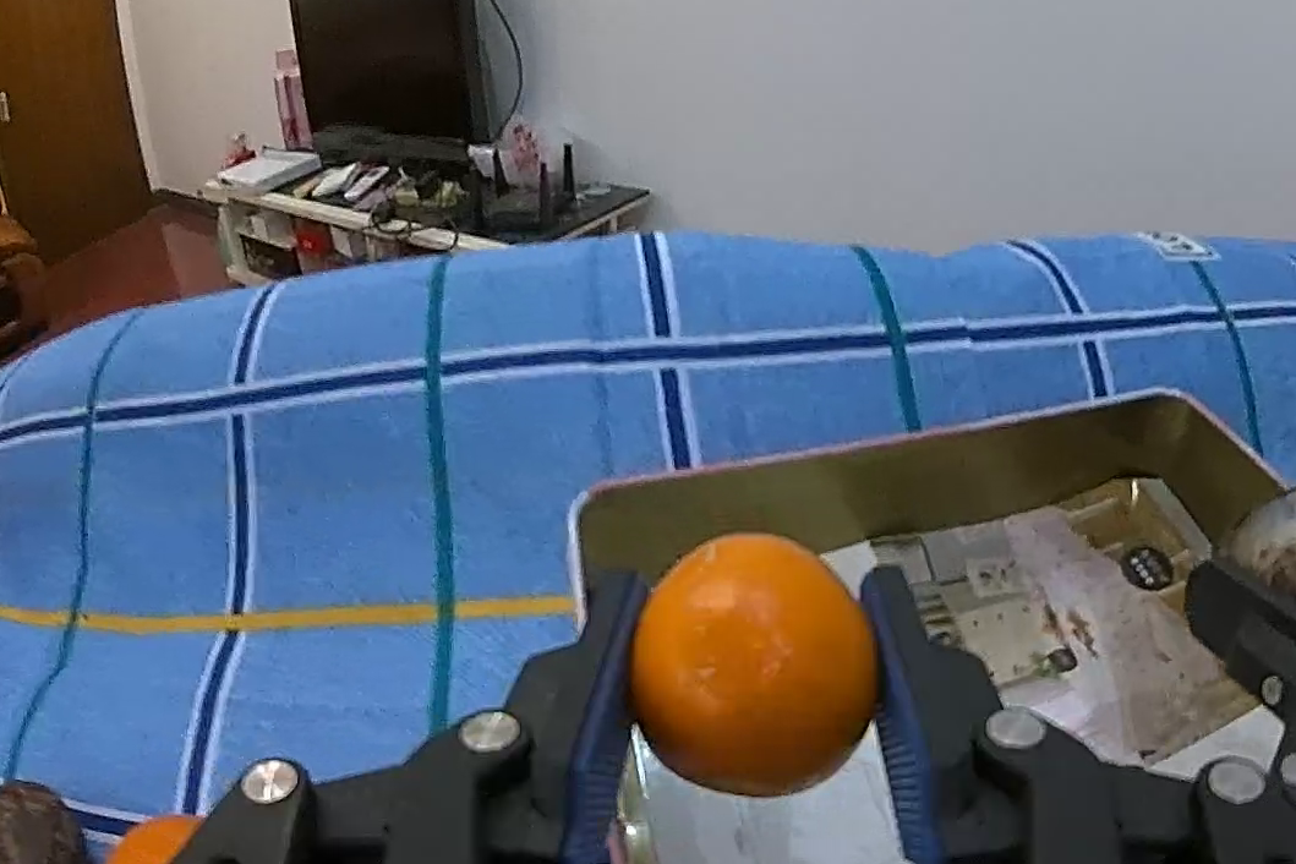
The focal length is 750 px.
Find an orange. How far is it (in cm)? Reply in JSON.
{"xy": [756, 649], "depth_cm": 9.1}
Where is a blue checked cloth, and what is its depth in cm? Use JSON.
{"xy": [267, 461], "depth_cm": 21.7}
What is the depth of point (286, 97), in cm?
182.2
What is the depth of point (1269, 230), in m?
0.944
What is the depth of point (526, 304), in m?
0.246
